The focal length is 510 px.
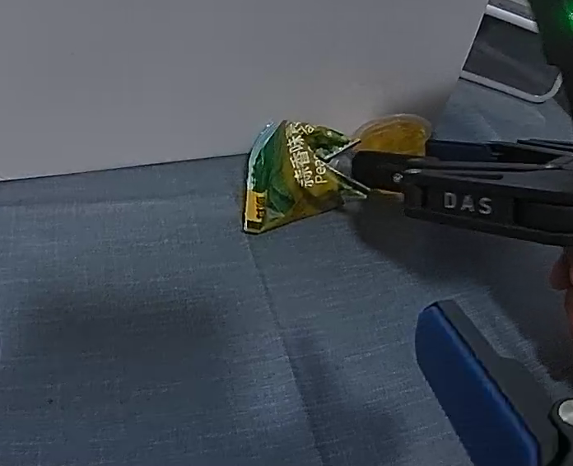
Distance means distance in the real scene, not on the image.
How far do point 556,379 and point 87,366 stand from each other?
0.713 ft

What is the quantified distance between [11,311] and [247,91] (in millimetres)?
152

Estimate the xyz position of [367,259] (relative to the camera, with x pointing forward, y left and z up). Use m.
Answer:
(0.248, -0.040, -0.014)

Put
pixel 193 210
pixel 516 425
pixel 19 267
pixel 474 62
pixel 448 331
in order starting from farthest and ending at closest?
pixel 474 62 → pixel 193 210 → pixel 19 267 → pixel 448 331 → pixel 516 425

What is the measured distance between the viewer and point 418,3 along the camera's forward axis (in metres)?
0.240

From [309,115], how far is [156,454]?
0.189m

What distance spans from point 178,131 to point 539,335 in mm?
215

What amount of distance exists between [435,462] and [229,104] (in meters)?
0.191

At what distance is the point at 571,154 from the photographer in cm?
21.2

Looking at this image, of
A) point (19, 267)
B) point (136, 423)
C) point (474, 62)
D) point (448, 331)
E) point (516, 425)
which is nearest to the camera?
point (516, 425)

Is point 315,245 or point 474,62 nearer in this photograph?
point 315,245

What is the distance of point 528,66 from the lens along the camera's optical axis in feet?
1.239

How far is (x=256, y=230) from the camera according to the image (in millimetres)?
242

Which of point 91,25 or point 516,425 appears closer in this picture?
point 516,425

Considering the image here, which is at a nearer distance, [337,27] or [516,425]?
[516,425]

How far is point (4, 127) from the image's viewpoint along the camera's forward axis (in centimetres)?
20.2

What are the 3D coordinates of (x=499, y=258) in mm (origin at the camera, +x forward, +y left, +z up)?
(268, -120, -17)

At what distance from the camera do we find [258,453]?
6.91 inches

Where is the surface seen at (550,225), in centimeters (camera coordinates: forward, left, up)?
(16.3, -9.4, 0.0)

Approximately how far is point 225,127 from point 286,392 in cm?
13.7

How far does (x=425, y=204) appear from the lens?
197mm

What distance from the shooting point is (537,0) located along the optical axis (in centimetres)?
15.5

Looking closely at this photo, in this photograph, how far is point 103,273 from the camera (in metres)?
0.209
